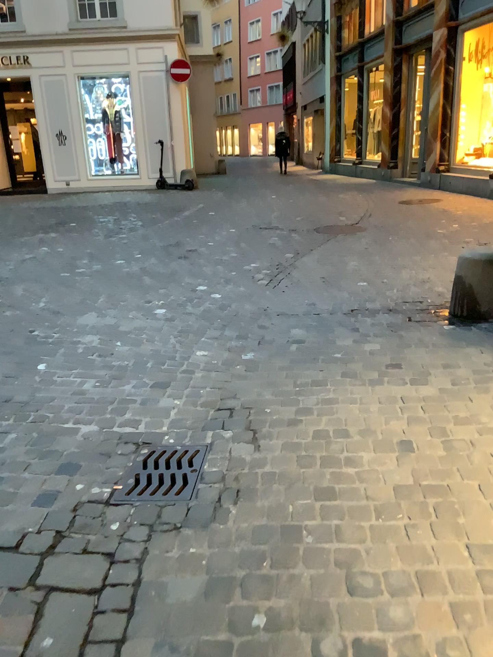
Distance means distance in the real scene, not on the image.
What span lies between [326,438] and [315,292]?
7.53ft

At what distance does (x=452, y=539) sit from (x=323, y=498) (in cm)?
45

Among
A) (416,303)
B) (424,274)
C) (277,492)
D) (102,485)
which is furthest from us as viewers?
(424,274)

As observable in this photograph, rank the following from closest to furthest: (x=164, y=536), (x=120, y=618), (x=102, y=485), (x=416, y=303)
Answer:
(x=120, y=618) → (x=164, y=536) → (x=102, y=485) → (x=416, y=303)

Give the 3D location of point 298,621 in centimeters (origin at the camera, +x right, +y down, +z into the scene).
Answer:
(14, 81, 147)

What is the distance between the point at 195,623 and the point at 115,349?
219cm

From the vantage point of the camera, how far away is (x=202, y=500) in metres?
2.01

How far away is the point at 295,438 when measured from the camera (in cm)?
235

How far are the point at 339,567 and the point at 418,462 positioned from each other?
2.11 ft

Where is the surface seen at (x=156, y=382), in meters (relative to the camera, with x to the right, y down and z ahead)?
(-0.49, 0.34, 3.00)

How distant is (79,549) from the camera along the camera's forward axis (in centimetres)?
180

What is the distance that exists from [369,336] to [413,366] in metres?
0.53

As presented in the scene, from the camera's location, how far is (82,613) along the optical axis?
5.10ft

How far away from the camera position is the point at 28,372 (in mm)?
3164

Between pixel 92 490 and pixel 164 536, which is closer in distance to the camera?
pixel 164 536

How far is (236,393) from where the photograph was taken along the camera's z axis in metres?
2.84

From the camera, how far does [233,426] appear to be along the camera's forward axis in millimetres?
2521

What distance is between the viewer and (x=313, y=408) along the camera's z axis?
8.54 ft

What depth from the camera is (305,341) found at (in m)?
3.45

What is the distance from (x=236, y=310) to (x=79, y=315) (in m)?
1.20

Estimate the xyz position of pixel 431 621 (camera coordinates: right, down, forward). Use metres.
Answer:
(0.49, 0.79, 1.43)

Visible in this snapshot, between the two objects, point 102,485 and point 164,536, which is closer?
point 164,536
